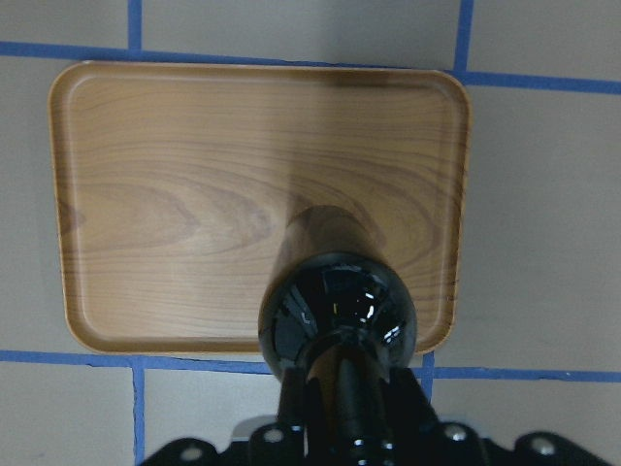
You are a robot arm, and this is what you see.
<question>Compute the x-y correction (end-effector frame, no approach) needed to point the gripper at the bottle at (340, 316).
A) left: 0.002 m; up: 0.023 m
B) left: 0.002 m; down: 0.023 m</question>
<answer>A</answer>
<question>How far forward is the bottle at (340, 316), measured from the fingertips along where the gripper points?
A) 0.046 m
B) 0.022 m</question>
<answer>B</answer>
